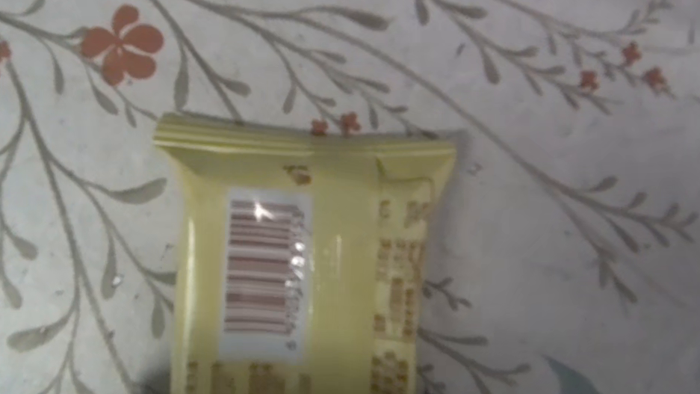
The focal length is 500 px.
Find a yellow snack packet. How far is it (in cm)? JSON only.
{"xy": [308, 214], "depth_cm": 9.2}
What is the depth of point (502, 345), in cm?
10.0
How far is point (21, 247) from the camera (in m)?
0.101
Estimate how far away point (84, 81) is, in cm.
10.3
